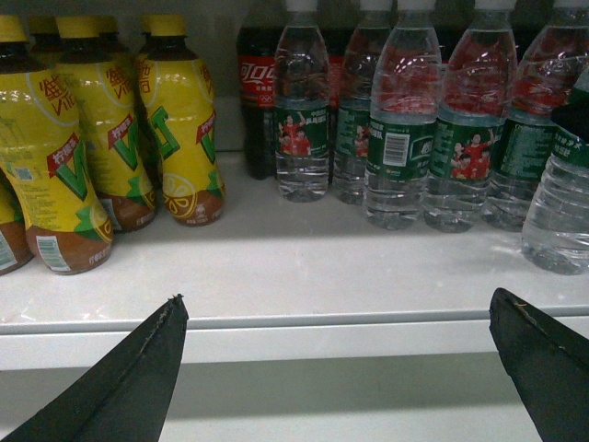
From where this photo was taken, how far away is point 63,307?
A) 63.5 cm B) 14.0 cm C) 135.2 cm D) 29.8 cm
D
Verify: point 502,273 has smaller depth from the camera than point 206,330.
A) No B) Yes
A
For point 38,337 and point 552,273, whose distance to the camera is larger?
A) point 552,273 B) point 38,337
A
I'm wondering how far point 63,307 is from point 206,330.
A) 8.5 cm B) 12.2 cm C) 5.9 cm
B
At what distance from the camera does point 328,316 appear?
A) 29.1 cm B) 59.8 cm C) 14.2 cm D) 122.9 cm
A
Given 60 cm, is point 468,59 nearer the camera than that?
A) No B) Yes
B
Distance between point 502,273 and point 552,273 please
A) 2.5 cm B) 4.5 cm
B
